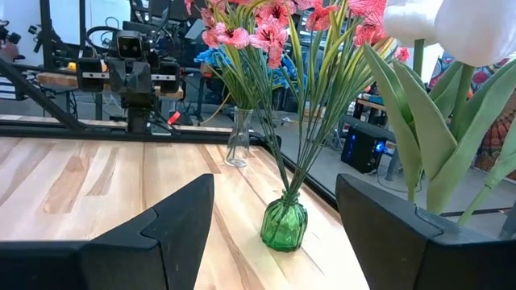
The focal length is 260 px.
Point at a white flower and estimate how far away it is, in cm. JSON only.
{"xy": [476, 22], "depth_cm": 9.6}
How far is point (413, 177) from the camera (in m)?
0.16
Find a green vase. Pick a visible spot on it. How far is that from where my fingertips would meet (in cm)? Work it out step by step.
Where the fingertips would meet: at (281, 186), depth ≈ 10.9 cm
Green vase: at (285, 217), depth ≈ 37.4 cm
Ahead = object depth − fingertip depth = 37.4 − 10.9 = 26.5 cm
Right of the fingertips ≈ 3.2 cm
Down from the fingertips ≈ 8.9 cm
Straight-line distance = √(ahead² + right² + down²) = √(26.5² + 3.2² + 8.9²) = 28.1 cm
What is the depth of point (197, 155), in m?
0.67
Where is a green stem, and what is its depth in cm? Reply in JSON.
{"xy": [420, 41], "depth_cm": 14.0}
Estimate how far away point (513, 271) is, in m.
0.04
